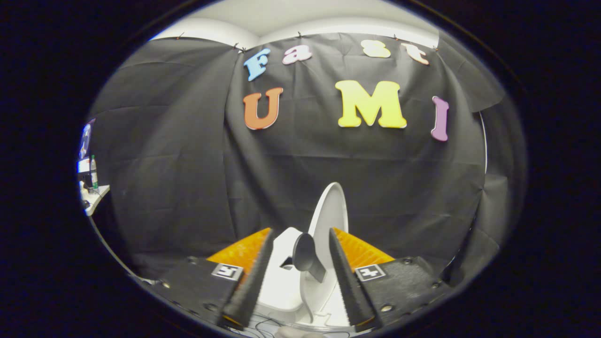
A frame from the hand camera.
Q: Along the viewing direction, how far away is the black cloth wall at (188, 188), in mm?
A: 858 mm
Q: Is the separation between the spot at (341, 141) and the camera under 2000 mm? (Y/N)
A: Y
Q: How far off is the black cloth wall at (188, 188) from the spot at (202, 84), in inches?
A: 34.9 in
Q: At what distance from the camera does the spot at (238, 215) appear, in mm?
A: 1148 mm
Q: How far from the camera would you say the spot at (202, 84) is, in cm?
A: 72.3 cm
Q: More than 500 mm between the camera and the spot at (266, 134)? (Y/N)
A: Y
